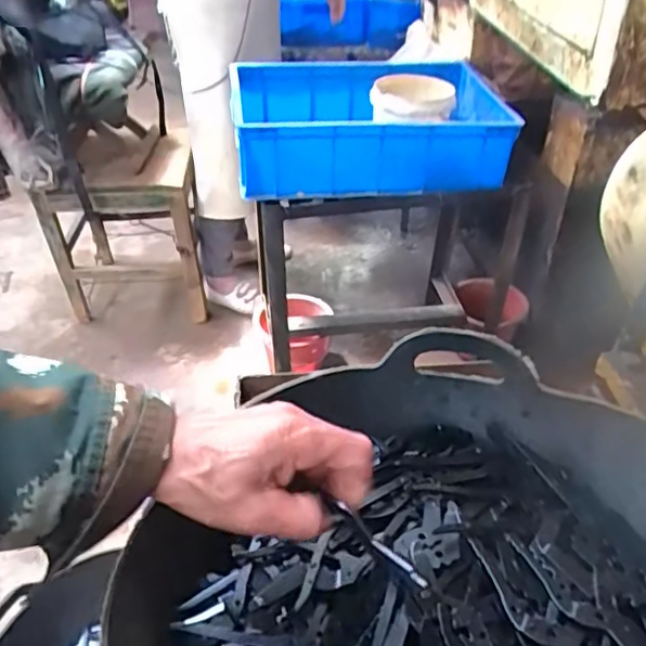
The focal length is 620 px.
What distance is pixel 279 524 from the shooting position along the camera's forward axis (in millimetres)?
343

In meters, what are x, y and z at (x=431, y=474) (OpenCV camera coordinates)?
(0.090, 0.125, 0.517)

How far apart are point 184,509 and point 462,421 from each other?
12.42 inches

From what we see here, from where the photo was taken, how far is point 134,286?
6.799 ft

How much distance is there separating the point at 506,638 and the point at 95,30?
6.071ft

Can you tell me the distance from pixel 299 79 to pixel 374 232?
3.945 ft

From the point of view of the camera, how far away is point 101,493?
33.3 cm

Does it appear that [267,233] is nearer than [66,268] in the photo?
Yes

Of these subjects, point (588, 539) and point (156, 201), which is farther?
point (156, 201)

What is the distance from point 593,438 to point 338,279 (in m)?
1.788

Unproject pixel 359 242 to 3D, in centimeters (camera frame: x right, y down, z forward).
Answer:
(14.6, -32.4, 250.3)

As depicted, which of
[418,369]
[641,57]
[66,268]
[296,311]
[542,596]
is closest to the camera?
[641,57]

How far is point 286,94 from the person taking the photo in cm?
139.8

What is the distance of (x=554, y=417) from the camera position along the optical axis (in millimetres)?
547

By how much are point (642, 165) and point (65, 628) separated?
1.145 meters

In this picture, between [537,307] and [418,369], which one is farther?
[537,307]

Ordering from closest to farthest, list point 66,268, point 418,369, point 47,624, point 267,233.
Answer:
point 418,369
point 47,624
point 267,233
point 66,268

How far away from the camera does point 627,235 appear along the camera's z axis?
763 mm

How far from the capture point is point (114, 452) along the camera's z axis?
33.4 centimetres

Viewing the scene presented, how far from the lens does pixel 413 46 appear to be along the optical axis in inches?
66.81

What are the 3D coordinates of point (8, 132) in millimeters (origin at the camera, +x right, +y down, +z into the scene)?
(-854, -516, 1693)

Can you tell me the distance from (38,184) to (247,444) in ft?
5.365

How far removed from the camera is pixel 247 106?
1.383 meters
